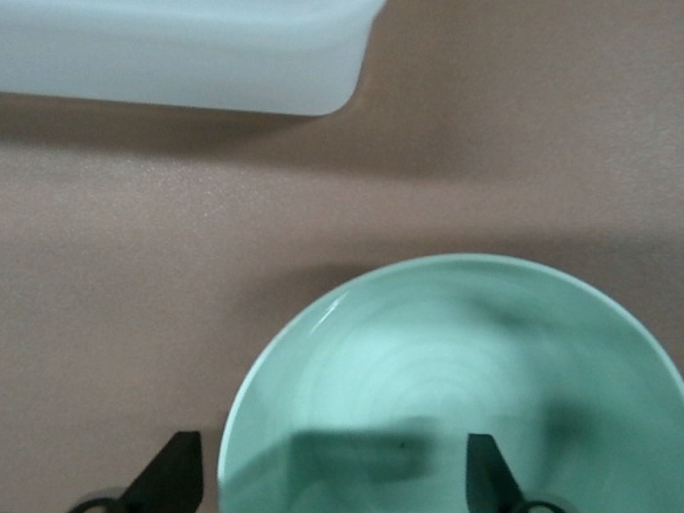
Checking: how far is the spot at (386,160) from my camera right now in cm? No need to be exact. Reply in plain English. I'd estimate 16 centimeters.
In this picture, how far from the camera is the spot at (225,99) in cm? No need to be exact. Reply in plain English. The camera is 15 centimeters from the spot at (225,99).
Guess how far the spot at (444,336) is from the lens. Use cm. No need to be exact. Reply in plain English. It's about 16 centimeters away.
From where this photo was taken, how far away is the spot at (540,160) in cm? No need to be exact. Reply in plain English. About 16 centimeters from the camera.
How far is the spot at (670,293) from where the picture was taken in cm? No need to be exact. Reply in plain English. Somewhere near 16 centimeters.
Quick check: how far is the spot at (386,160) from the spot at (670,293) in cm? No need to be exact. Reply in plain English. roughly 10 centimeters
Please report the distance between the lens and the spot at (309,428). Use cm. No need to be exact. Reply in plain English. Roughly 16 centimeters.
